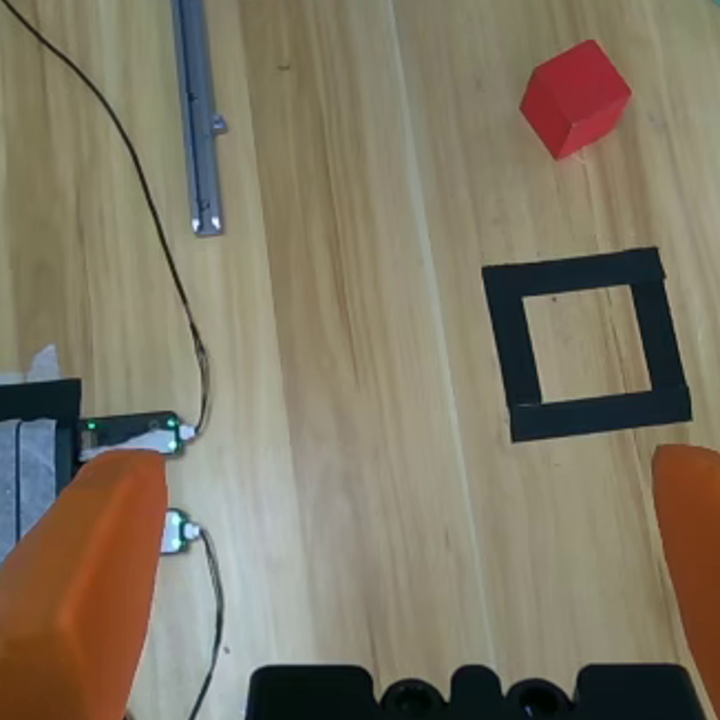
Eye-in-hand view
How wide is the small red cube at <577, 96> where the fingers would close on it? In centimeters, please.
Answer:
Approximately 5.2 cm.
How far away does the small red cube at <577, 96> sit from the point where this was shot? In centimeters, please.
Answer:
Roughly 46.7 cm.
